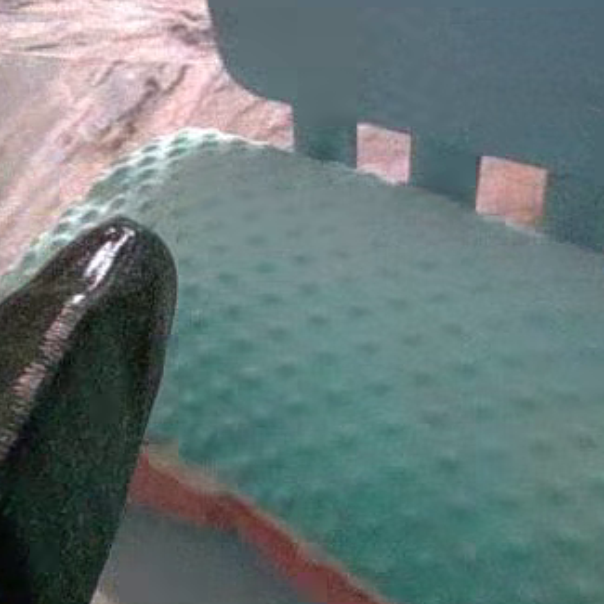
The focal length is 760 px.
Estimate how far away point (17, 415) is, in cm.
6.2
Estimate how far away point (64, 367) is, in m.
0.068
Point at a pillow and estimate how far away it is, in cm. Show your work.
Pixel: (396, 328)
Opposite edges: (296, 534), (509, 229)
Span in the image = √((509 - 296)² + (534 - 229)²) = 372 px
Actual span ≈ 19.6 cm
Distance from the camera = focal length × actual span / span in the image = 760 × 19.6 / 372 = 40.0 cm
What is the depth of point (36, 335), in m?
0.070
